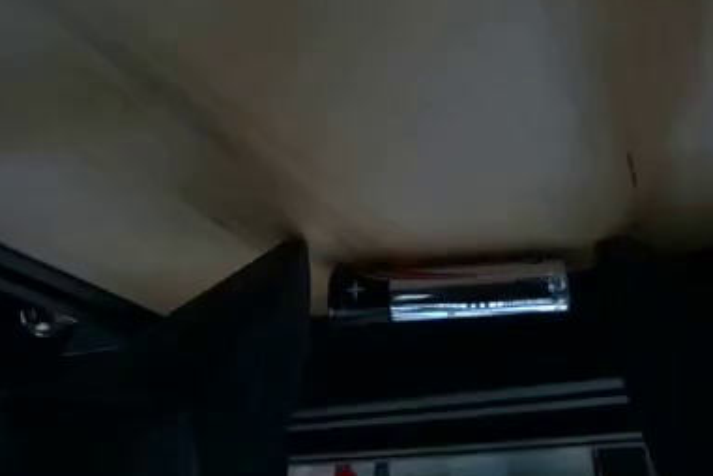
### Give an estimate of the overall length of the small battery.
approx. 1.8 in

